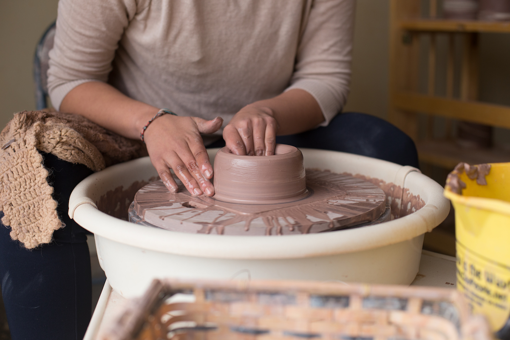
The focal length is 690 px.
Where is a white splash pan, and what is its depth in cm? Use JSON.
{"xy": [260, 253], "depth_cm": 81.5}
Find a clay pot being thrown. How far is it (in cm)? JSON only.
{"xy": [260, 177], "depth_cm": 99.8}
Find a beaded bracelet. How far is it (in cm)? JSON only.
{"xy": [154, 117], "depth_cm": 113.1}
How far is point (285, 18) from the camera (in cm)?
130.0
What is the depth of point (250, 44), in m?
1.285
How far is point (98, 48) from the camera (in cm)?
122.5
